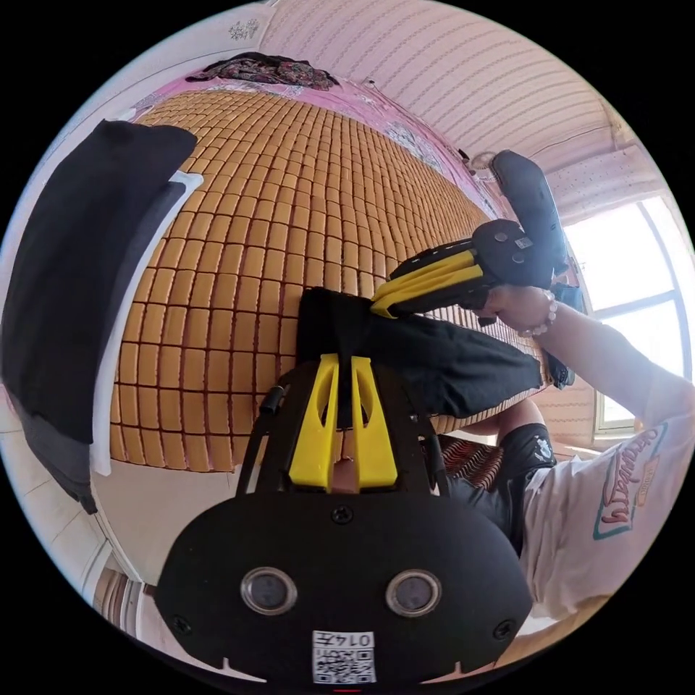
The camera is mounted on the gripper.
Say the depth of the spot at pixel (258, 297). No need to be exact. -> It's roughly 173 mm from the lens.
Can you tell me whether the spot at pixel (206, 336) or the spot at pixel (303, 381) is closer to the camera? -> The closer one is the spot at pixel (303, 381).
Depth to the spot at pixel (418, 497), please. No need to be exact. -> It's about 48 mm away.
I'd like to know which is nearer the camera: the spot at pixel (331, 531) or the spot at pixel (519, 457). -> Should be the spot at pixel (331, 531).
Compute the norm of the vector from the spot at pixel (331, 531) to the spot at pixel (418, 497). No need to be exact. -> Around 26 mm, point to point.
